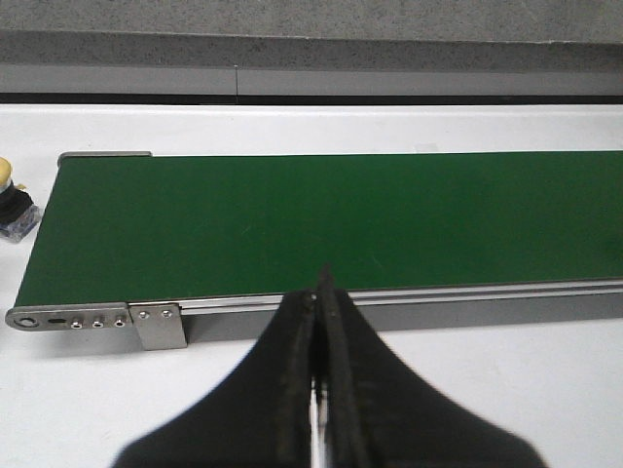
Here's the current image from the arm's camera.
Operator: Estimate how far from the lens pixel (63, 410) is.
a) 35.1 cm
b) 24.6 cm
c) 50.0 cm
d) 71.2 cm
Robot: a) 35.1 cm
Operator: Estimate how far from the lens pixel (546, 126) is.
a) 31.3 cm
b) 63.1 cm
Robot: b) 63.1 cm
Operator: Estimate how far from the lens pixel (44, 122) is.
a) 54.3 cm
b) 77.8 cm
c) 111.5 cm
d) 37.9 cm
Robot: a) 54.3 cm
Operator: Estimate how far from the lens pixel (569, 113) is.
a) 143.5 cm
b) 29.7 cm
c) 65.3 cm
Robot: c) 65.3 cm
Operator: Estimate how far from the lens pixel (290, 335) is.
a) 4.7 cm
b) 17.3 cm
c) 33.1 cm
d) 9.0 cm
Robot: d) 9.0 cm
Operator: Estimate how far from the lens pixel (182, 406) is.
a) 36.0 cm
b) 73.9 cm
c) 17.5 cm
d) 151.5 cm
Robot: a) 36.0 cm
